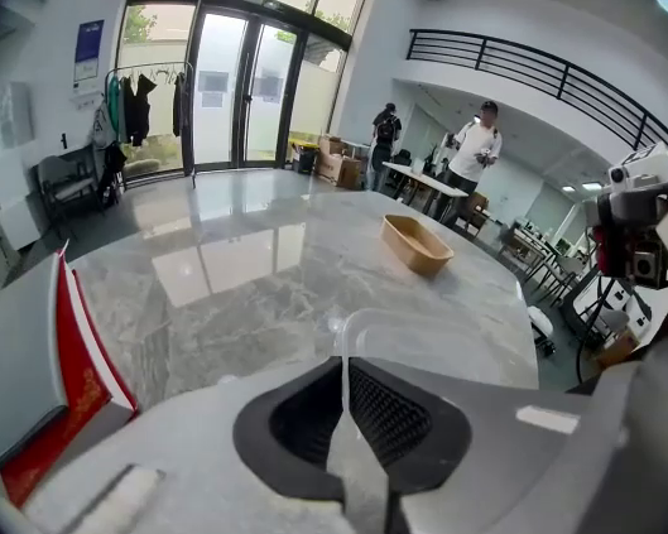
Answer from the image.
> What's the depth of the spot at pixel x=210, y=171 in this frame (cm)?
253.1
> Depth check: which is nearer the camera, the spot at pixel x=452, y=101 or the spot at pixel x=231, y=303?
spot at pixel x=231, y=303
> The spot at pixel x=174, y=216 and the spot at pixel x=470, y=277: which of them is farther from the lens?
spot at pixel x=174, y=216
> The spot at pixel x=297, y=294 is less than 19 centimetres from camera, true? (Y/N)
N
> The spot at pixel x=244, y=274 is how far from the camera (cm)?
26.4
